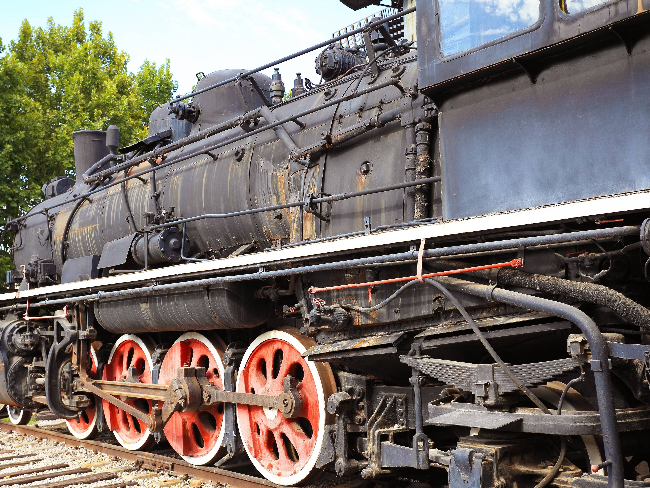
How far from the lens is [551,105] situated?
3086mm

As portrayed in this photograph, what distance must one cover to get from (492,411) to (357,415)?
1.38 meters

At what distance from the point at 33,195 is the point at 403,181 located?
57.4 ft

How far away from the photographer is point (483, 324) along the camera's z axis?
3.43 m

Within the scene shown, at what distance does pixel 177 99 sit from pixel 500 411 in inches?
213

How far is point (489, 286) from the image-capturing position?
11.2 feet

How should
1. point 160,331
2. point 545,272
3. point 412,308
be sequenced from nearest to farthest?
point 545,272, point 412,308, point 160,331

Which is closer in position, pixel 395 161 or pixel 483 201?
pixel 483 201

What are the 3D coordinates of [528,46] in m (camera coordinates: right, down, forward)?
(0.96, -0.93, 3.08)

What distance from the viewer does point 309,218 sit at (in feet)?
15.9

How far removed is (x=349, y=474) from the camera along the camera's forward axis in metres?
5.06

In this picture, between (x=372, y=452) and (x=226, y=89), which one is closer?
(x=372, y=452)

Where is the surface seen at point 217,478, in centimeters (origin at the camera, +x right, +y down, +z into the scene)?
(-96, 212, 582)

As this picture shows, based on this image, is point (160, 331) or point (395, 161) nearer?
point (395, 161)

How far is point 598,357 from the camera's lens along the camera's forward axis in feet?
9.44

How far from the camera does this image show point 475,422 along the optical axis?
129 inches

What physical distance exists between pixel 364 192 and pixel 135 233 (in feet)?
11.2

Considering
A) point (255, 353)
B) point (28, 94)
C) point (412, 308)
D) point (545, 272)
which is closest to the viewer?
point (545, 272)

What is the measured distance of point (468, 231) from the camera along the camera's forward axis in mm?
3254

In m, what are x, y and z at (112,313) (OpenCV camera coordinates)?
(-2.32, 0.76, 7.02)

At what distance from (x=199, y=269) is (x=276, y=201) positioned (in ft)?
2.84

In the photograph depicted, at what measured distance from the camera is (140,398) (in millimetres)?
7266

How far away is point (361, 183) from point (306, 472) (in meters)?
2.26
